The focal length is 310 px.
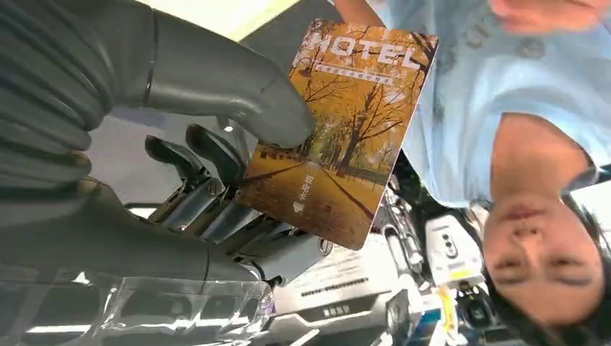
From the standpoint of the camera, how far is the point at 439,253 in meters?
1.635

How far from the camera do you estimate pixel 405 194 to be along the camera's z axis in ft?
6.287

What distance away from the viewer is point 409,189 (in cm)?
191.3
